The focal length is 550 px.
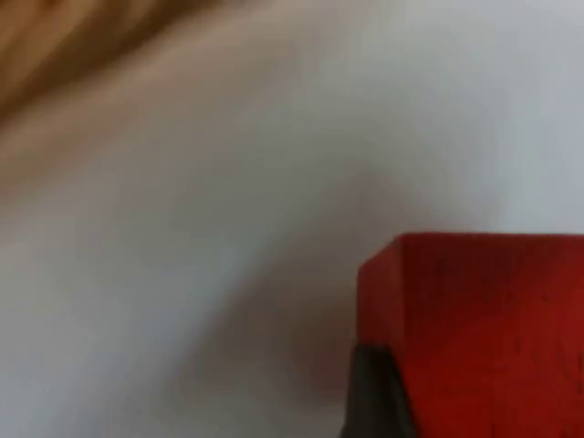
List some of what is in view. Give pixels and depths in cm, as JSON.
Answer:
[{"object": "cube", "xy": [483, 320], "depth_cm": 10.5}]

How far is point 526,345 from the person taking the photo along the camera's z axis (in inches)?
4.14

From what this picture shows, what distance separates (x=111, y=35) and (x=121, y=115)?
0.03m

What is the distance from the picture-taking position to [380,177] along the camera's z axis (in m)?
0.18

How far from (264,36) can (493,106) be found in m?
0.08

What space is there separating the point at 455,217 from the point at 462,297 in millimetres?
81

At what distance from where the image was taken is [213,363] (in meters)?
0.17

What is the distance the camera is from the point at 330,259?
17.6 centimetres

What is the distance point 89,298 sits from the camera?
16.8 centimetres

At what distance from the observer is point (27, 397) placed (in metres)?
0.16

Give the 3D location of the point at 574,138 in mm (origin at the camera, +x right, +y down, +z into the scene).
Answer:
(96, -33, 191)

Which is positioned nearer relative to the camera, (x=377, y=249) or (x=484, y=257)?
(x=484, y=257)

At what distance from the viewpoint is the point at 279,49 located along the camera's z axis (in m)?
0.19

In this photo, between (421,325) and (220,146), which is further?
(220,146)

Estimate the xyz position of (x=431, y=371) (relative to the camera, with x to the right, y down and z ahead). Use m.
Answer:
(0.026, 0.025, 0.103)

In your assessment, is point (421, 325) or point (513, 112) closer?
point (421, 325)

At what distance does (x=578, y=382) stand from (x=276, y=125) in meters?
0.12

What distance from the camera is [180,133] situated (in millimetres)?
183
